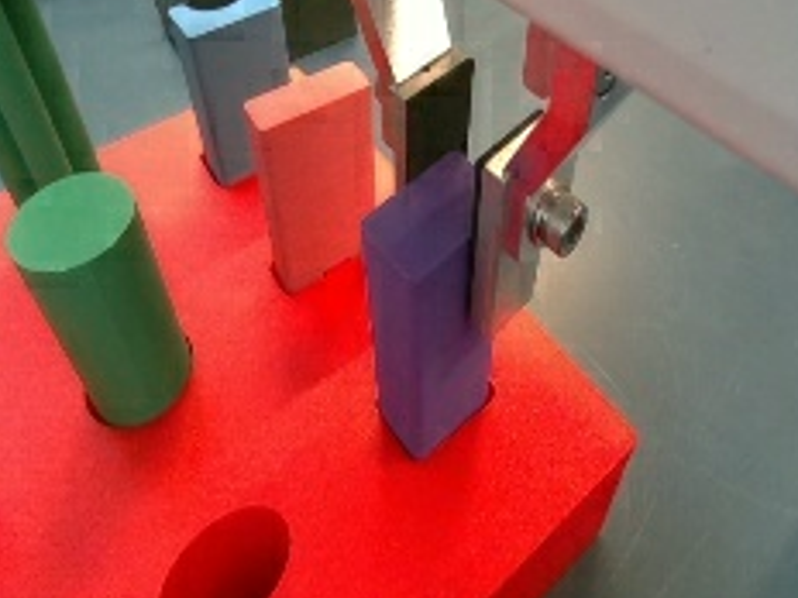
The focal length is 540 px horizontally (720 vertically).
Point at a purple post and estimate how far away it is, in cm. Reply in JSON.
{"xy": [431, 362], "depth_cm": 14.3}
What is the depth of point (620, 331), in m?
0.260
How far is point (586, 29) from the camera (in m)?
0.067
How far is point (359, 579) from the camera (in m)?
0.145
